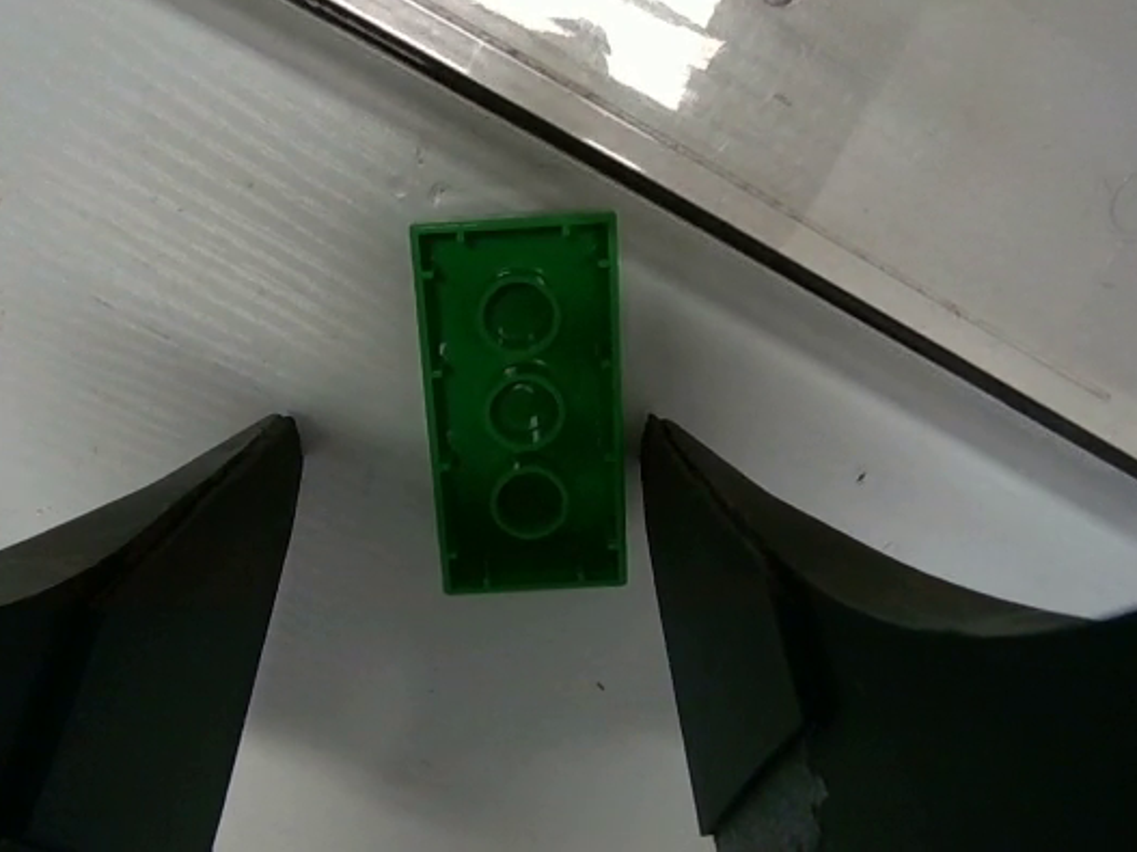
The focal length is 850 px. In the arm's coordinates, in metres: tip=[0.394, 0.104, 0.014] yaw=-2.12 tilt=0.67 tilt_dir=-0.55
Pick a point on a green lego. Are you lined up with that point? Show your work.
Green lego: pixel (514, 292)
Where the gripper would land if lowered straight down: (467, 440)
Error right in the image ≈ 0.007 m
Error up in the image ≈ 0.028 m
Image right, in the arm's axes = (cos(yaw), sin(yaw)) = (cos(-2.12), sin(-2.12)) = (-0.522, -0.853)
Image up, in the arm's axes = (-sin(yaw), cos(yaw)) = (0.853, -0.522)
Move = error right · image right + error up · image up = 0.007 · (-0.522, -0.853) + 0.028 · (0.853, -0.522) = (0.020, -0.021) m
Goal = tip + move = (0.394, 0.104) + (0.020, -0.021) = (0.414, 0.083) m
Distance to move = √(0.020² + (-0.021)²) = 0.029 m
Lined up (within 0.02 m)? 0.029 ≥ 0.02, so no
